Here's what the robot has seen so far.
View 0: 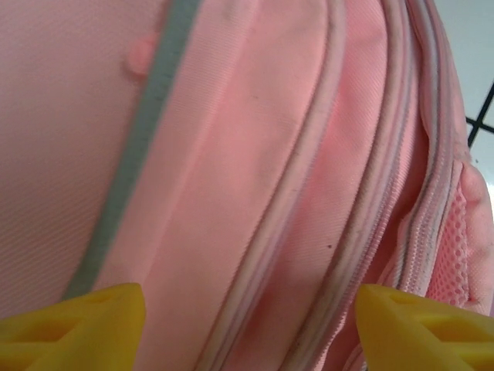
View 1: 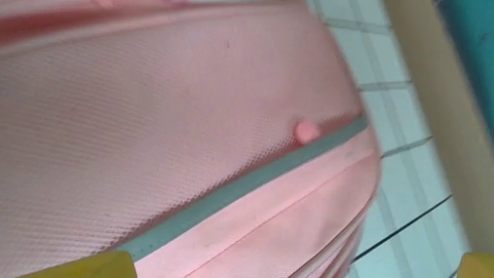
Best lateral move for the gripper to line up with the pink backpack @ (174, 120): left.
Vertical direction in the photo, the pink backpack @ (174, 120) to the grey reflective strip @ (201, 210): down.
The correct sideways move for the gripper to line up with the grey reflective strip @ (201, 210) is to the left.
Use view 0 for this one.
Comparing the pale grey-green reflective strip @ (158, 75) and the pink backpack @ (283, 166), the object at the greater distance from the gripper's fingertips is the pale grey-green reflective strip.
